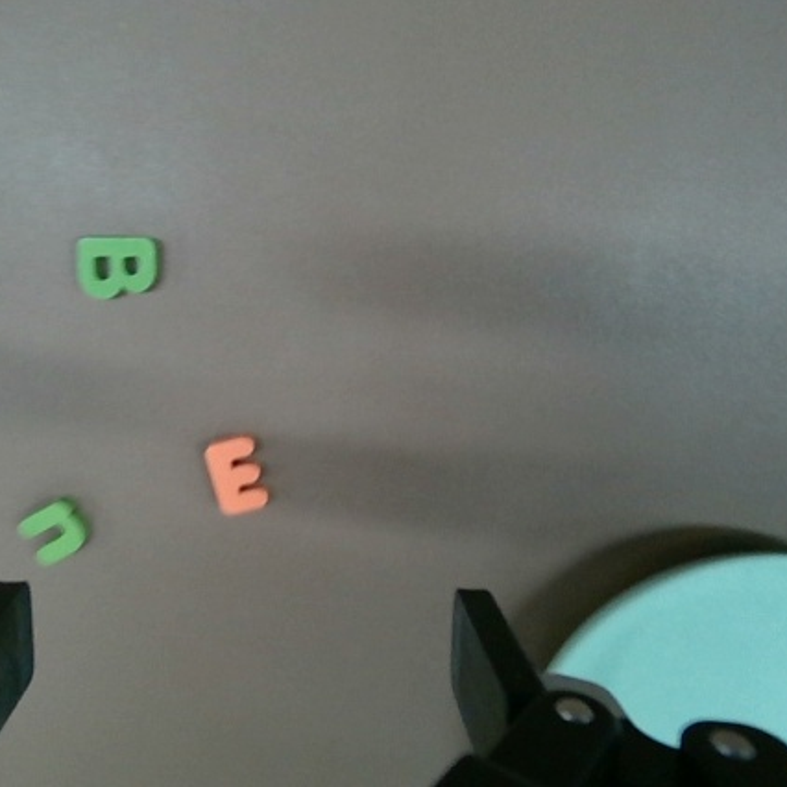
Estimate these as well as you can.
**Does the small orange foam letter @ (235, 477) come after or before the image centre in a right-to-left scan?**
after

**If you guide a person sharing the camera's view toward the small green foam letter @ (117, 265) by clock directions, with 12 straight ahead, is it closer to 3 o'clock or 9 o'clock?**
9 o'clock

**Does the small green foam letter @ (117, 265) come before or after the image centre in a right-to-left scan?**
after

